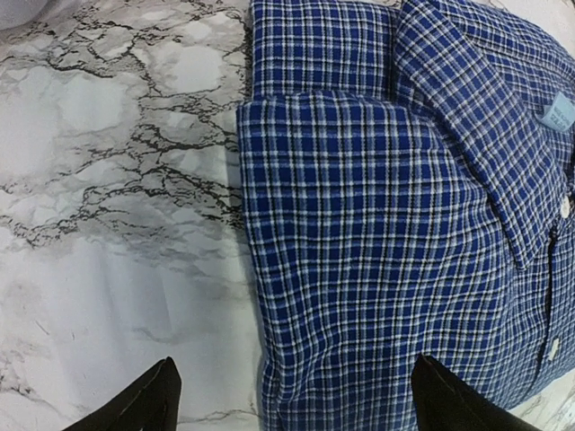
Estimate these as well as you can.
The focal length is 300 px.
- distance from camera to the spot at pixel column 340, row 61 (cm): 10.0
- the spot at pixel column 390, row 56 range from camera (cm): 10.4
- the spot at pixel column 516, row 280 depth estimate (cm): 11.0
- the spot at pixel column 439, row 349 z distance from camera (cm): 10.7
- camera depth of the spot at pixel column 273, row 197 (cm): 8.8
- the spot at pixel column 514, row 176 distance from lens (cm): 9.7
